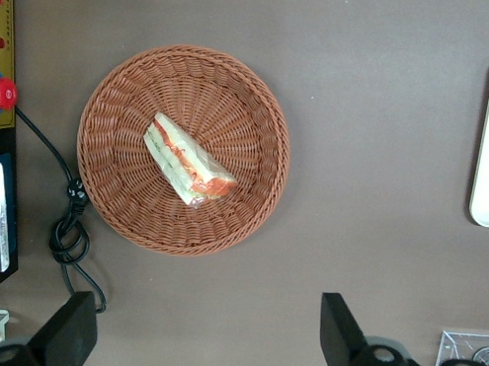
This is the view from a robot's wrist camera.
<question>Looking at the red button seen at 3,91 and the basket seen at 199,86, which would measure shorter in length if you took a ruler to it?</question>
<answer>the red button</answer>
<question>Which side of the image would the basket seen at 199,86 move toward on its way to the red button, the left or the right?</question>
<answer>left</answer>
